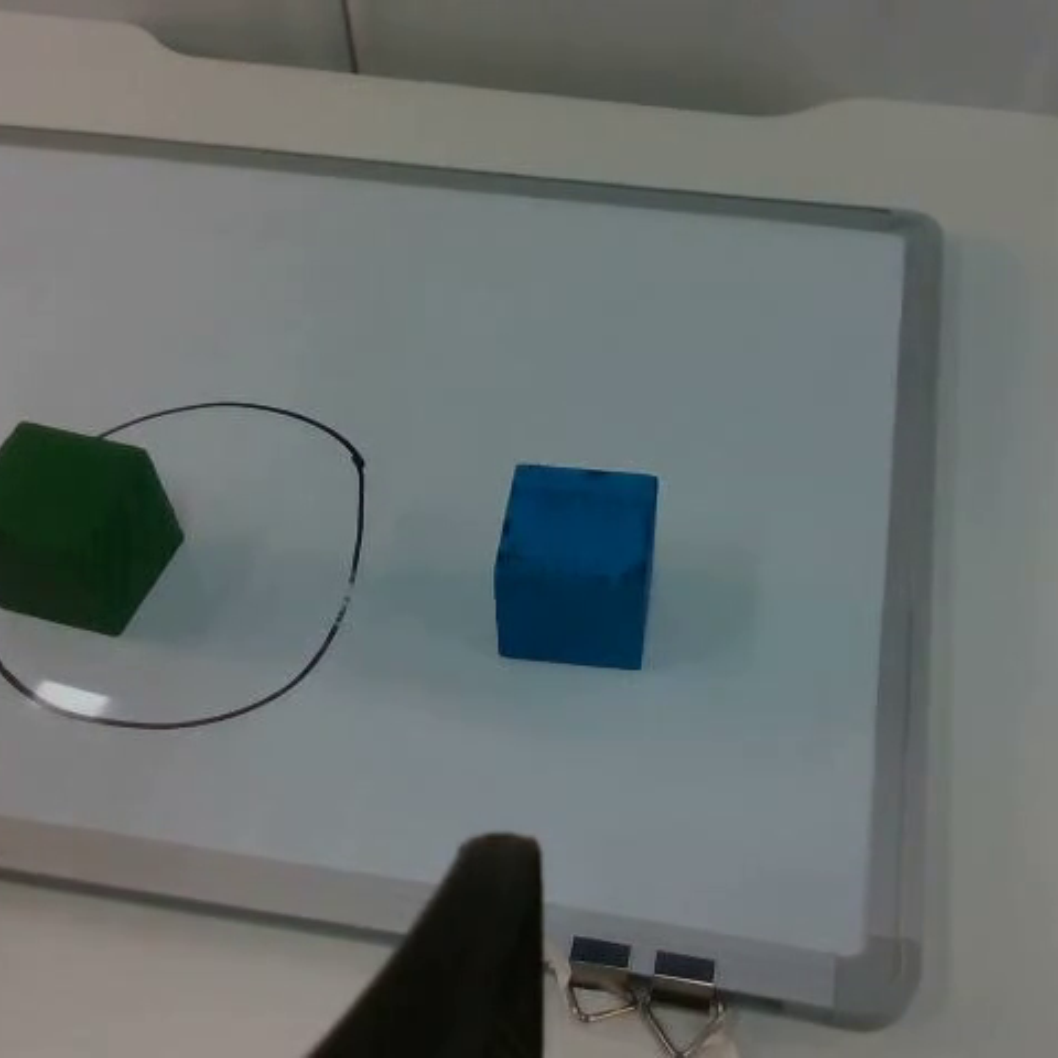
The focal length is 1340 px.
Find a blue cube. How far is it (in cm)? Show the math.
Position in the image: (574, 565)
Opposite edges: (565, 662), (582, 471)
Size in the image = sqrt((582 - 565)^2 + (662 - 471)^2) = 192 px
Actual size: about 6.7 cm
Depth = focal length * actual size / size in the image = 1340 * 6.7 / 192 = 46.8 cm
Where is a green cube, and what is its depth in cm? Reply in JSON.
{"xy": [65, 530], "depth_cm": 44.8}
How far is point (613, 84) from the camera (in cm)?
76.5
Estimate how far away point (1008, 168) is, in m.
0.68
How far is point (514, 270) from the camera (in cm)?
62.1
